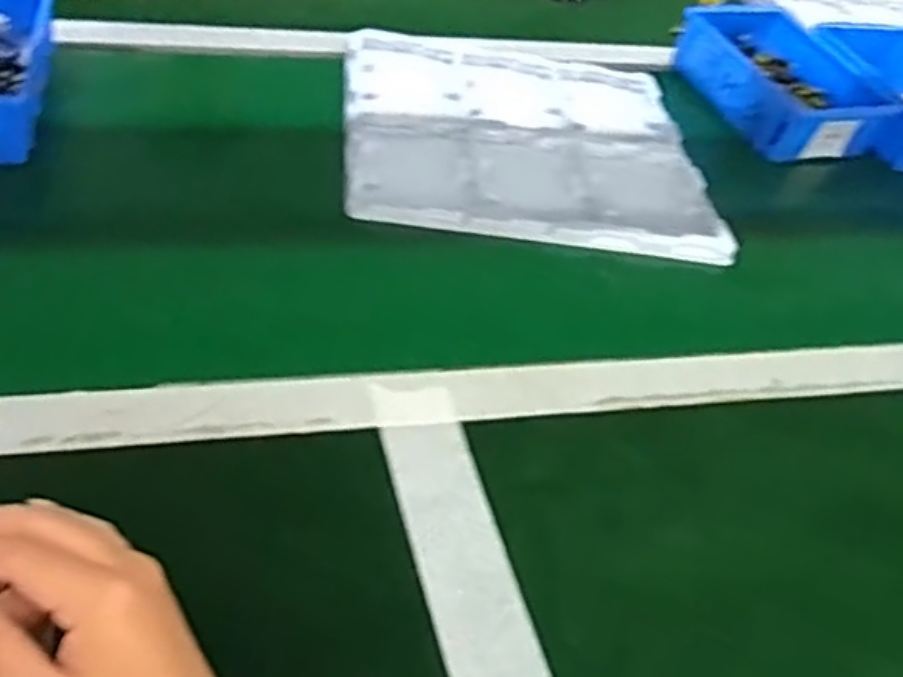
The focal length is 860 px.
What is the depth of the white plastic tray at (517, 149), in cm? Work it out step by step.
Edges: (343, 186), (735, 238)
Actual span ~ 36.5 cm
Apparent span = sqrt((735 - 343)**2 + (238 - 186)**2) = 395 px
Depth = focal length * actual span / apparent span = 860 * 36.5 / 395 = 79.5 cm
